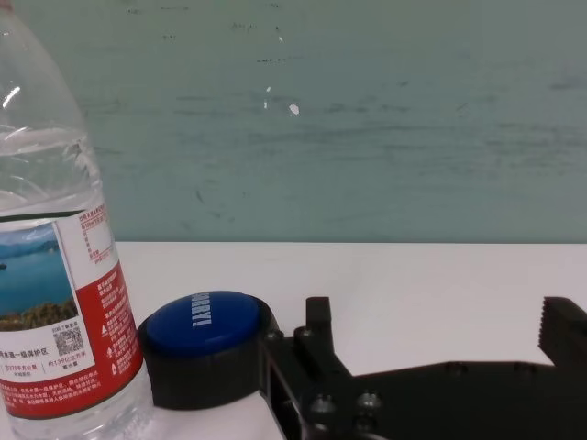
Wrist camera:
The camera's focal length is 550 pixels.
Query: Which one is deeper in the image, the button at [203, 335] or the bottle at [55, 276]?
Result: the button
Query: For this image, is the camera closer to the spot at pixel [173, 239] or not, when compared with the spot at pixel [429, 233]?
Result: no
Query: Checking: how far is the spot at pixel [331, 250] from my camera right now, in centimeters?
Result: ~49.5 cm
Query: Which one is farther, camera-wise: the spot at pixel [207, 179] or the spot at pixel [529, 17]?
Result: the spot at pixel [207, 179]
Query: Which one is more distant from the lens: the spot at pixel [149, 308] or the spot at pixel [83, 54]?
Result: the spot at pixel [83, 54]
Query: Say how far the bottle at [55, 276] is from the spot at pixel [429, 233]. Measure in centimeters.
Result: ~34.0 cm
